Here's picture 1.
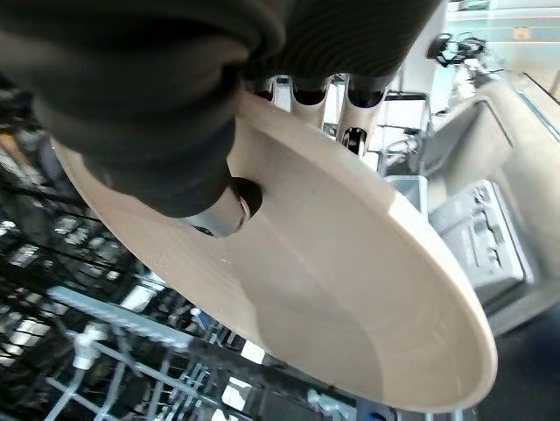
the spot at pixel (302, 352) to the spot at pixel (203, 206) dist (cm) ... 17
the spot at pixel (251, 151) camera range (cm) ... 11
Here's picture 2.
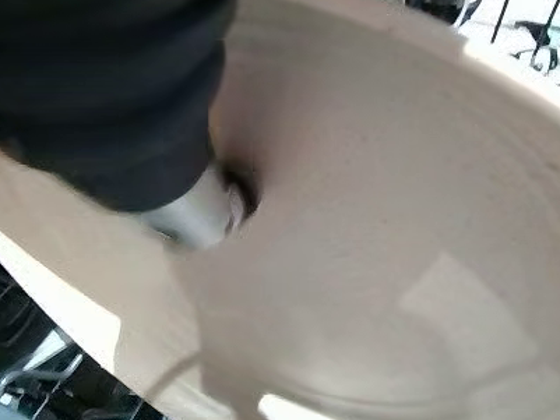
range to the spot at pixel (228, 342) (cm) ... 20
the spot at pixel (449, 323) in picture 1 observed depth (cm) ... 11
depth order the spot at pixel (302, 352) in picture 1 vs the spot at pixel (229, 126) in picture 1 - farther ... spot at pixel (302, 352) in picture 1
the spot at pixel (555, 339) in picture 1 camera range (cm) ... 20
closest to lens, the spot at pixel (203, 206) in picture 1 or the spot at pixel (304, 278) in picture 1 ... spot at pixel (203, 206) in picture 1
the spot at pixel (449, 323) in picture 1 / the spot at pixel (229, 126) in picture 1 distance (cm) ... 11
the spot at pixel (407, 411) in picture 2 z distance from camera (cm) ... 17
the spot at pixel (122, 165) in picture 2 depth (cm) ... 7
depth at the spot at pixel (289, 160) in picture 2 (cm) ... 11
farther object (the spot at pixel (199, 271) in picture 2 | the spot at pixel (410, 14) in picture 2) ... spot at pixel (199, 271) in picture 2
